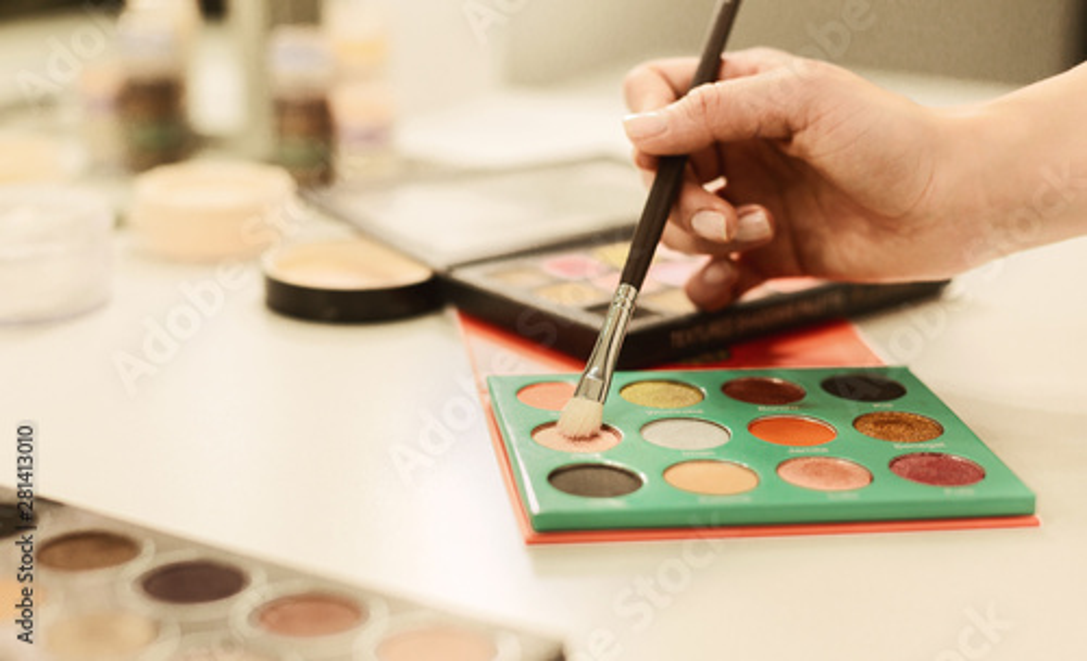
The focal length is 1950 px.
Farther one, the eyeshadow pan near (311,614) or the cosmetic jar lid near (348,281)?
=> The cosmetic jar lid.
